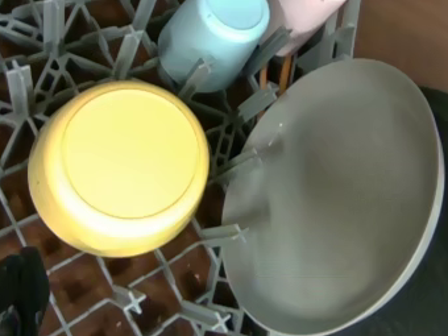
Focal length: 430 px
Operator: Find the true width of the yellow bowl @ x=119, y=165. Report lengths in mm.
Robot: 105mm.
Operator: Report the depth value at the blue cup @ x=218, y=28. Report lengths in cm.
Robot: 29.7cm.
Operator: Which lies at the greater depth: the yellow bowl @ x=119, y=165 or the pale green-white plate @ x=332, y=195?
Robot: The pale green-white plate.
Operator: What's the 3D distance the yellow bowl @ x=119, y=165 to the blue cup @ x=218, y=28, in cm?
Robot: 11.4cm.
